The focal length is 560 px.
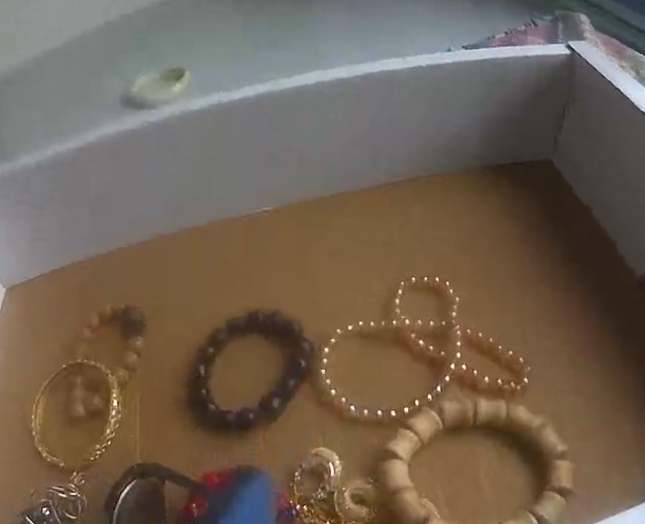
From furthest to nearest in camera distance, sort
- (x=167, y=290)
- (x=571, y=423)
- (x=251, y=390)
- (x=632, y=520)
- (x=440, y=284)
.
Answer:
(x=167, y=290), (x=440, y=284), (x=251, y=390), (x=571, y=423), (x=632, y=520)

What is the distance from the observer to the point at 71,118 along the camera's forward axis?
617mm

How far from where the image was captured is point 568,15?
523 millimetres

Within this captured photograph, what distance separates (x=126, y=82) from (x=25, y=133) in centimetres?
14.4

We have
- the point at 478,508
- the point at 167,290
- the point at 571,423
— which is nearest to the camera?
the point at 478,508

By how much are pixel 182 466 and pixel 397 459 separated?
0.113 m

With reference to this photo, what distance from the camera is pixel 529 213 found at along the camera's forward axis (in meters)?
0.364

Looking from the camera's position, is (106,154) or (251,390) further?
(106,154)

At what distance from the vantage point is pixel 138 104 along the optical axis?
0.594 metres

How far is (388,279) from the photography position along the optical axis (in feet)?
1.116

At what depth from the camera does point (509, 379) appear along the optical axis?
27.7cm

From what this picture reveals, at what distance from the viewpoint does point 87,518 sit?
10.23 inches

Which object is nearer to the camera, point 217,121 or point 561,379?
point 561,379

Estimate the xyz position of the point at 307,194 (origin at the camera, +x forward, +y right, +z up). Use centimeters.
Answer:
(39.8, -1.1, 4.8)

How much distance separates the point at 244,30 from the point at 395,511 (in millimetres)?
642

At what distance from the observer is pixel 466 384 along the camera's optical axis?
281 millimetres

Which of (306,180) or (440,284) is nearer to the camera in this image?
(440,284)

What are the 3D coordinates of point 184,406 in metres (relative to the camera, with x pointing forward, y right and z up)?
(0.300, -0.079, -0.077)

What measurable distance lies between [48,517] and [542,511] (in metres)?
0.240

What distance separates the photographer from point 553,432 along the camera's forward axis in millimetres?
252

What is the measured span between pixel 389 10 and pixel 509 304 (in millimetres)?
515

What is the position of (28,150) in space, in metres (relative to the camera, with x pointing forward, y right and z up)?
(0.589, -0.351, 0.134)

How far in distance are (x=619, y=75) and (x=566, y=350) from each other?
17.9cm
